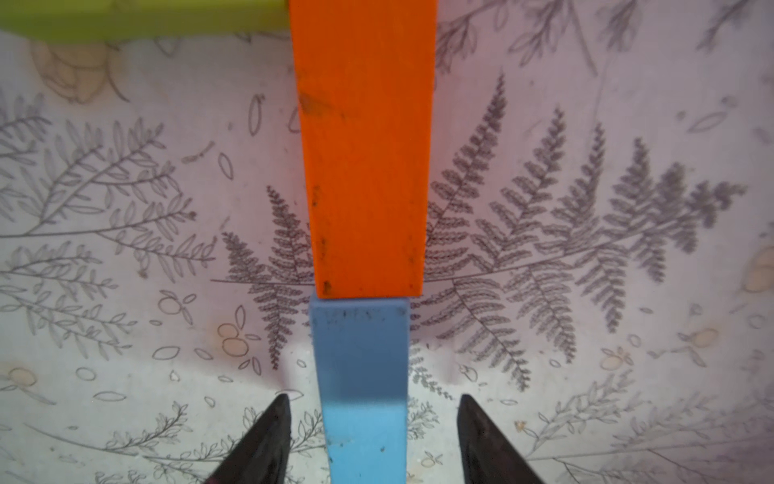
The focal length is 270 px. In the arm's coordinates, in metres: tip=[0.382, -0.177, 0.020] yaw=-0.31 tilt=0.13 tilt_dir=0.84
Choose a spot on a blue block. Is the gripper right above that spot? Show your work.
Blue block: at (362, 368)
Where the gripper would land: (377, 404)
Gap right in the image ≈ -0.005 m
Gap up in the image ≈ 0.023 m
Image right, in the arm's axes = (cos(yaw), sin(yaw)) = (cos(-0.31), sin(-0.31)) = (0.952, -0.305)
Image up, in the arm's axes = (-sin(yaw), cos(yaw)) = (0.305, 0.952)
Move = gap right × image right + gap up × image up = -0.005 × (0.952, -0.305) + 0.023 × (0.305, 0.952) = (0.002, 0.023) m
Goal = tip + move = (0.382, -0.177) + (0.002, 0.023) = (0.384, -0.154) m
Length of the move = √(0.002² + 0.023²) = 0.023 m
Lined up (within 0.02 m)? 0.023 ≥ 0.02, so no
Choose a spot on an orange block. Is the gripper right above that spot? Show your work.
Orange block: at (364, 146)
Where the gripper would land: (377, 404)
Gap right in the image ≈ -0.003 m
Gap up in the image ≈ 0.080 m
Image right, in the arm's axes = (cos(yaw), sin(yaw)) = (cos(-0.31), sin(-0.31)) = (0.952, -0.305)
Image up, in the arm's axes = (-sin(yaw), cos(yaw)) = (0.305, 0.952)
Move = gap right × image right + gap up × image up = -0.003 × (0.952, -0.305) + 0.080 × (0.305, 0.952) = (0.022, 0.077) m
Goal = tip + move = (0.382, -0.177) + (0.022, 0.077) = (0.404, -0.100) m
Length of the move = √(0.022² + 0.077²) = 0.080 m
Lined up (within 0.02 m)? 0.080 ≥ 0.02, so no
